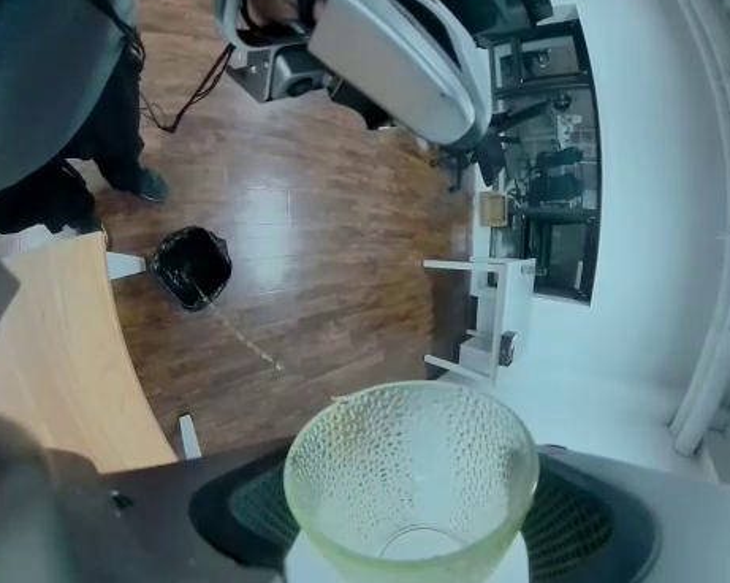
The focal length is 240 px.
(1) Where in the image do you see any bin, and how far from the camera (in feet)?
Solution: x=190, y=265, 2.7 ft
